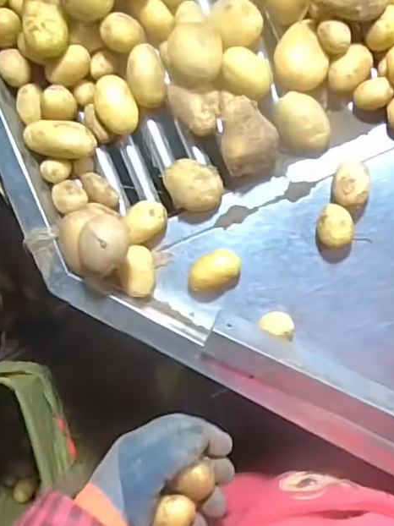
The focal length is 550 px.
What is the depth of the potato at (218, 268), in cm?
53.3
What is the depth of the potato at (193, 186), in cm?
53.4
